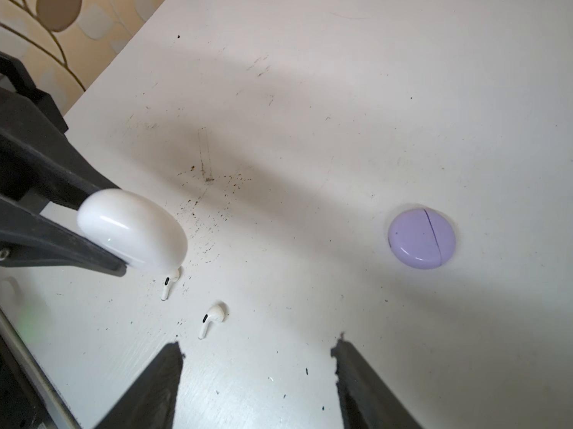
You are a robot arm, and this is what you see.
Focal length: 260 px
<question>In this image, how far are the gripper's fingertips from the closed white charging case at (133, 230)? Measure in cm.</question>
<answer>roughly 6.7 cm</answer>
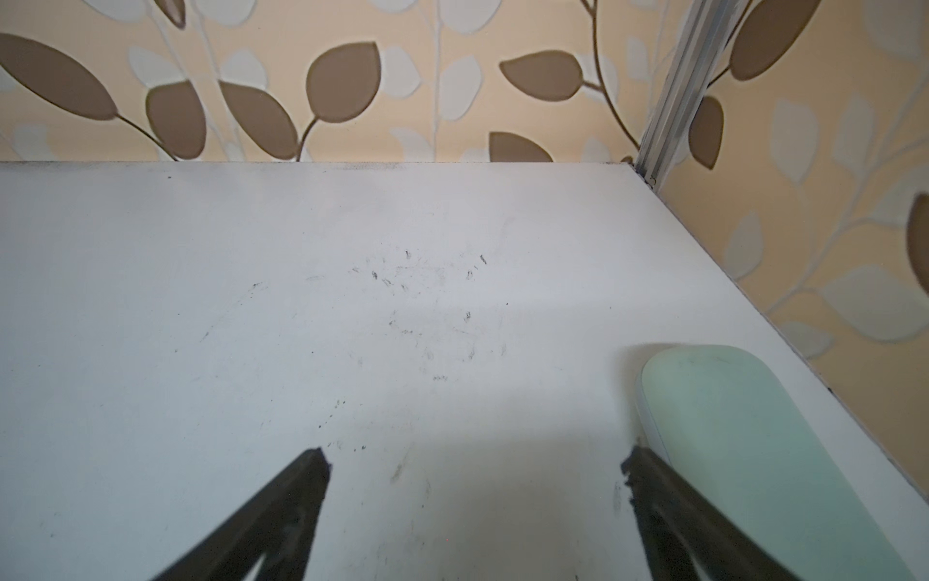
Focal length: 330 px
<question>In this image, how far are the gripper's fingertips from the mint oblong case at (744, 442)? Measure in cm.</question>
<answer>roughly 13.8 cm</answer>
